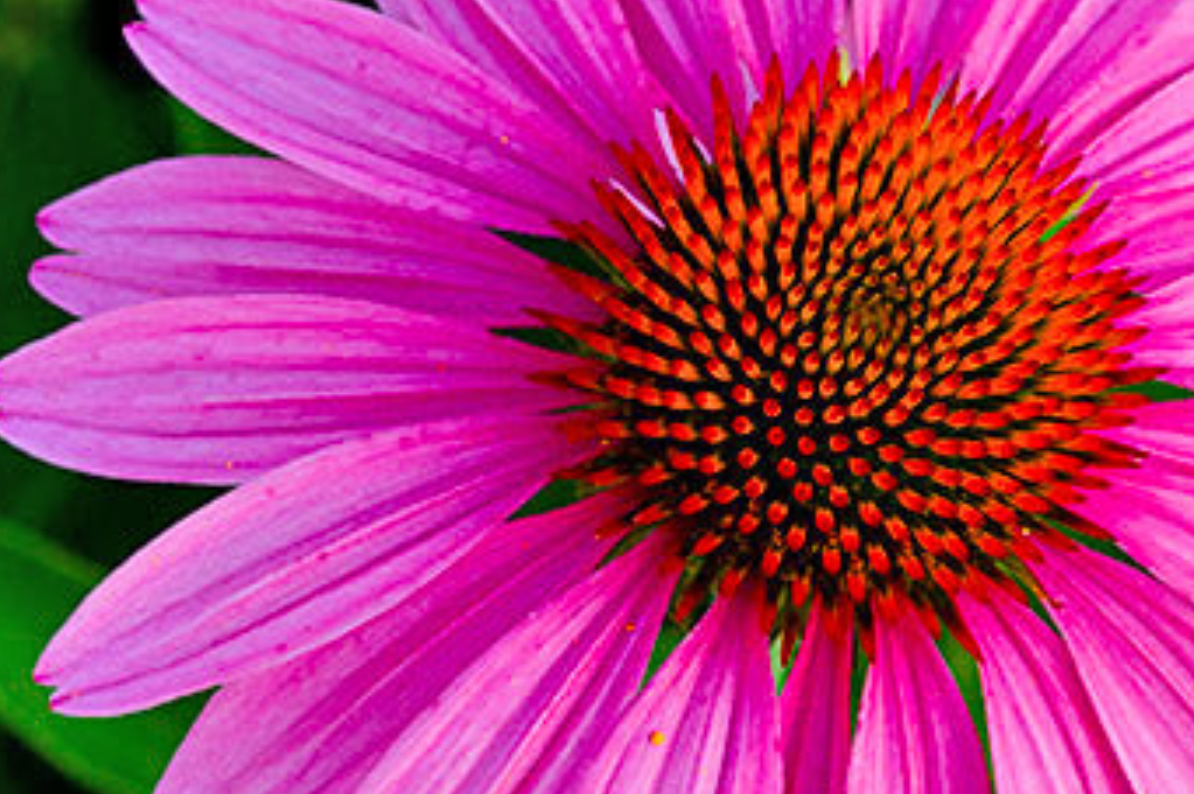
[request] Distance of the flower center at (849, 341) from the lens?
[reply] 27.2 cm.
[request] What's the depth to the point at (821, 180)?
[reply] 26.7 cm.
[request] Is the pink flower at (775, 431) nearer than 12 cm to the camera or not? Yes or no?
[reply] No.
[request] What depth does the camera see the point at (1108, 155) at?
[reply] 26.0 cm.
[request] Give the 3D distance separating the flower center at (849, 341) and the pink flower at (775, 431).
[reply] 0.8 cm.
